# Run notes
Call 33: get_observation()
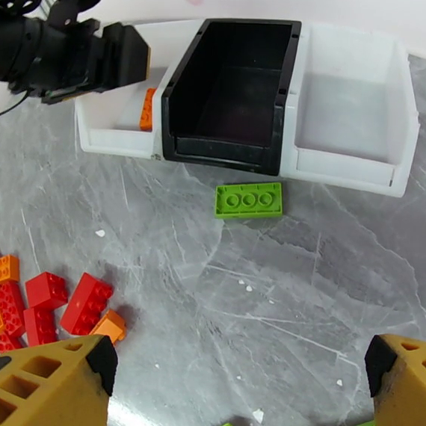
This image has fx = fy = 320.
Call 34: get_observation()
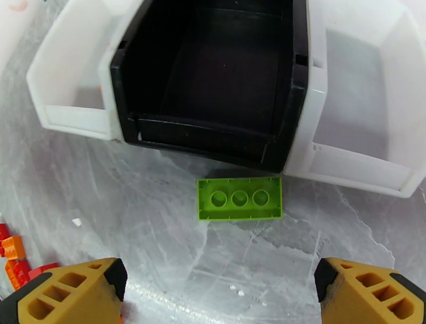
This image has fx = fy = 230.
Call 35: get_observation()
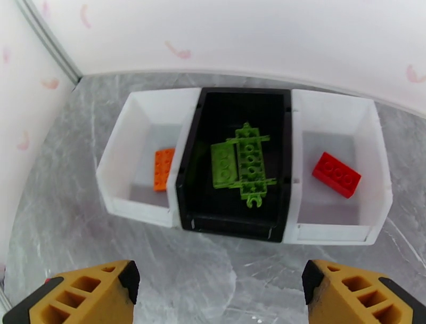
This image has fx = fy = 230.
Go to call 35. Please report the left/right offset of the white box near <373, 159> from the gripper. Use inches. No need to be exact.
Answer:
Looks like 7 inches right.
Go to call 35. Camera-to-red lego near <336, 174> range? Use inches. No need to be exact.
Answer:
Roughly 10 inches from the viewpoint.
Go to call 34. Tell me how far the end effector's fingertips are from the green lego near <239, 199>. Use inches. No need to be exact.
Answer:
3 inches away.
